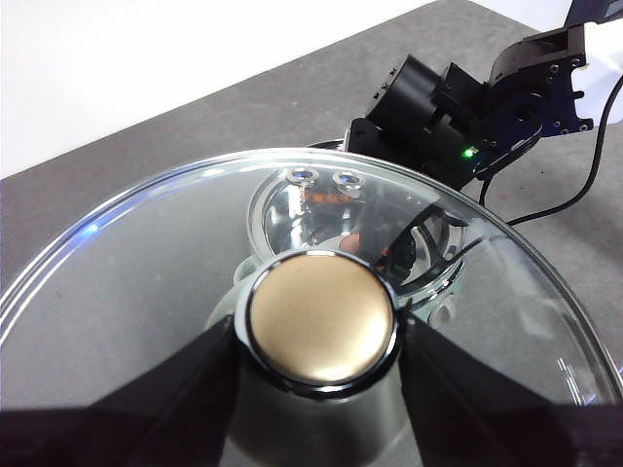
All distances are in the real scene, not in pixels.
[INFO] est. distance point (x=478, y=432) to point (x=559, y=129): 12.7 in
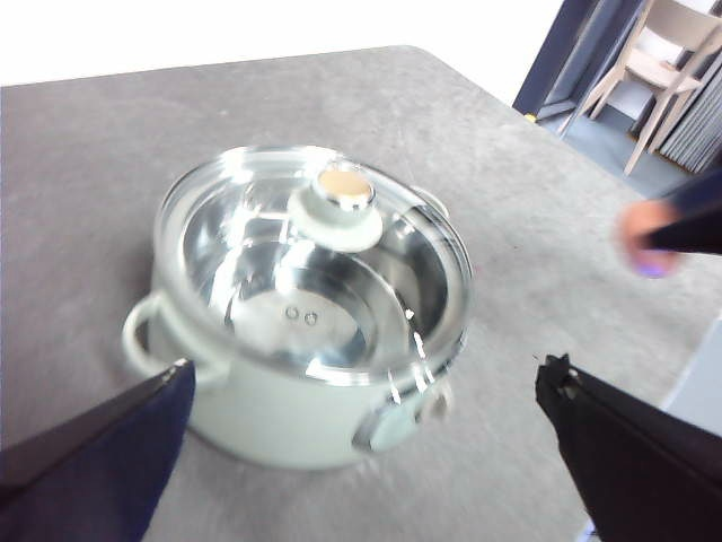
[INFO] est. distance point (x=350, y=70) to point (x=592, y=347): 25.4 in
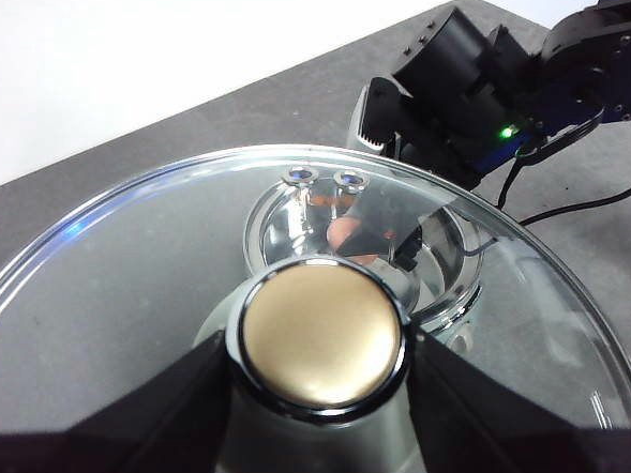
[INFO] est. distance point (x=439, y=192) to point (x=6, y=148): 29.0 in
